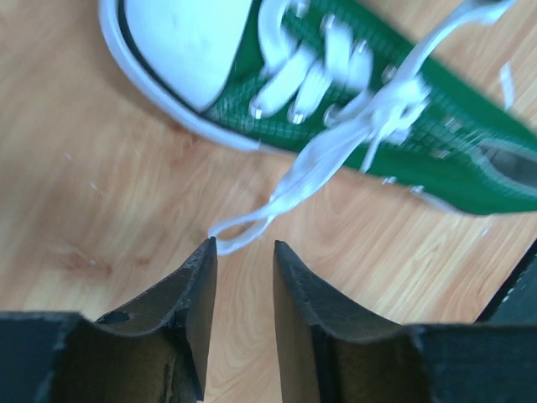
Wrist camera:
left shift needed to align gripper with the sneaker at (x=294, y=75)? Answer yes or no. No.
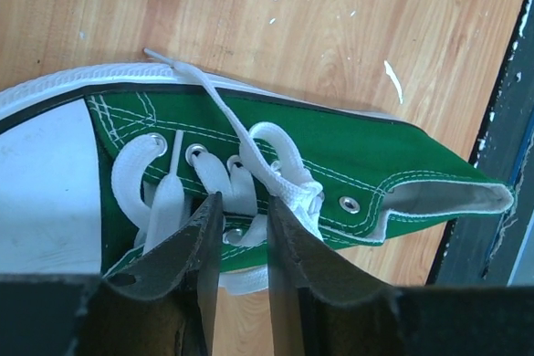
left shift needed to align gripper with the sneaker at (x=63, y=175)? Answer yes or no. Yes.
